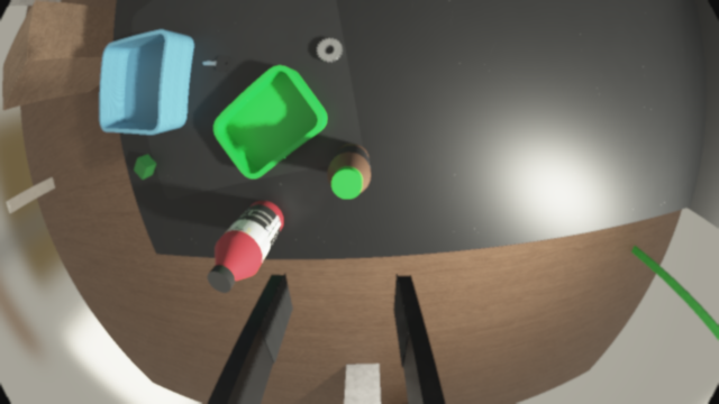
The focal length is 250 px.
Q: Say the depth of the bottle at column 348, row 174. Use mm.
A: The camera is 240 millimetres from the bottle at column 348, row 174.
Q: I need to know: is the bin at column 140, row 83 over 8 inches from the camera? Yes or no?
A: yes
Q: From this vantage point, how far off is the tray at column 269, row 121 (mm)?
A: The depth is 315 millimetres.
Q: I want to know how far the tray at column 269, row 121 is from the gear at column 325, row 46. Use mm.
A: About 125 millimetres, straight-line.
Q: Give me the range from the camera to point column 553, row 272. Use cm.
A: Maybe 149.9 centimetres.
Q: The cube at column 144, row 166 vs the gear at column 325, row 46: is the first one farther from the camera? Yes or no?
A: yes
